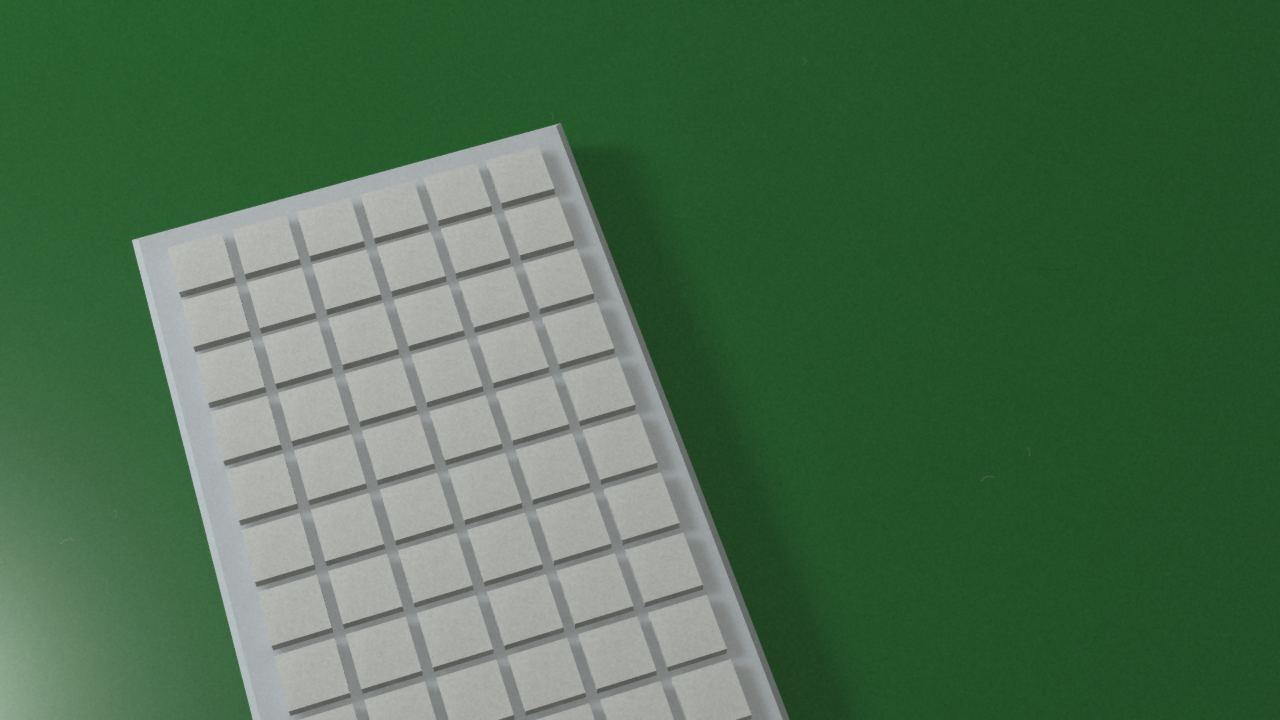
| range to pixel column 87, row 20 (inches) | 27.9 |
| straight-line distance pixel column 87, row 20 to pixel column 57, row 591 (inches) | 7.8 |
| pixel column 549, row 578 distance to camera (inches) | 23.2 |
| z offset pixel column 737, row 64 from pixel column 404, row 715 (inches) | 4.9 |
| pixel column 1091, row 391 distance from viewpoint (inches) | 24.9 |
| pixel column 1217, row 434 ↔ pixel column 737, row 64 distance (inches) | 7.3 |
| camera-to-pixel column 57, row 591 distance (inches) | 23.9 |
